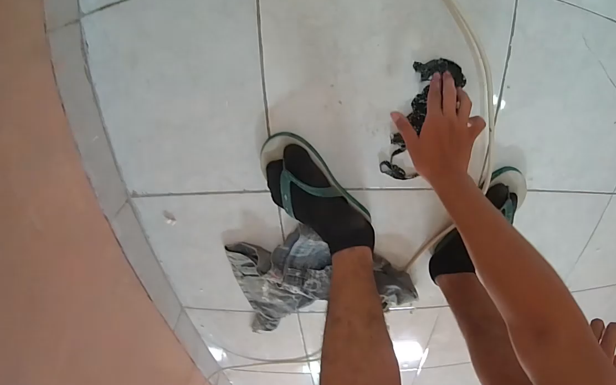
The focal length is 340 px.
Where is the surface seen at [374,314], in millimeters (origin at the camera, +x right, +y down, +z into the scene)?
(95, 180, 475)

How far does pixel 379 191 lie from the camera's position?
25.43 inches

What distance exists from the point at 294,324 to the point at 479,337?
58.0cm

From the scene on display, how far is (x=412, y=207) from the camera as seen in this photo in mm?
658

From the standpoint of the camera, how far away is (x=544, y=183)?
1.955 feet

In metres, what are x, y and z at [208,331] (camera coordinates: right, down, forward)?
(-0.327, 0.428, 0.986)

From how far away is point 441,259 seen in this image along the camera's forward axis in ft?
2.328

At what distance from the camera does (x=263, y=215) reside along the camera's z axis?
0.699 metres

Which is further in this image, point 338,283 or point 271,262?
point 271,262

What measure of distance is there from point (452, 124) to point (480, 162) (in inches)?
6.62

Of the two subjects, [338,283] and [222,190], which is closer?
[338,283]

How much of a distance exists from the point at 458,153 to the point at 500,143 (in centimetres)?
18.3

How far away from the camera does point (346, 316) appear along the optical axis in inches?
18.53

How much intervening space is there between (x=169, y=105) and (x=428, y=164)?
0.449m

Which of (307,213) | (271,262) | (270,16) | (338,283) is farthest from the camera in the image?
(271,262)

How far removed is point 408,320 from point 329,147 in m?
0.591

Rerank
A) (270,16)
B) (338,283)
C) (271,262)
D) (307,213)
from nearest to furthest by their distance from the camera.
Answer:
(270,16)
(338,283)
(307,213)
(271,262)

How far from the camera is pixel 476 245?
0.348m

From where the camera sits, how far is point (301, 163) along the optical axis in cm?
57.9

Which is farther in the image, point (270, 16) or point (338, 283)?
point (338, 283)

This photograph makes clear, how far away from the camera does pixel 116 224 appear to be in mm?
647

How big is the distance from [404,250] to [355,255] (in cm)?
22.0

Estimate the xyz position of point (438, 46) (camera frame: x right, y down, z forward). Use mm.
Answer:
(195, -234, 472)
